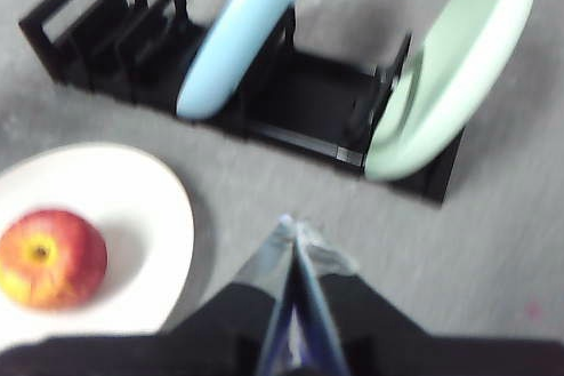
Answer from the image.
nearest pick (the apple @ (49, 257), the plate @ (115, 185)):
apple
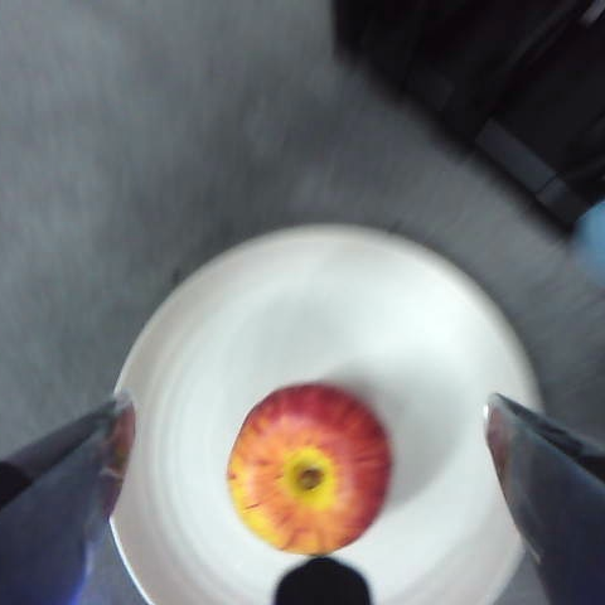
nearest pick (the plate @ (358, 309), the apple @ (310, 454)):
apple
